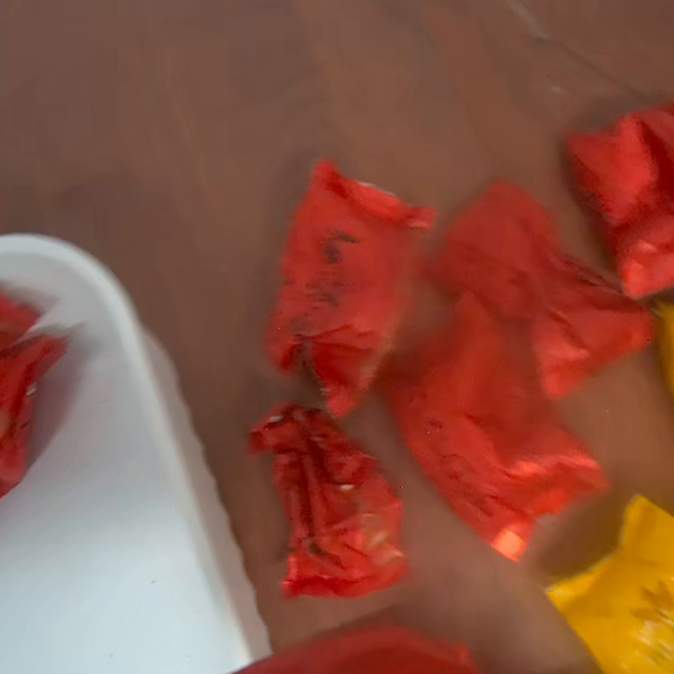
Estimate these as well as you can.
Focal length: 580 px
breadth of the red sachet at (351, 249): 5 cm.
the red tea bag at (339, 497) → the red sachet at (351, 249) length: 9 cm.
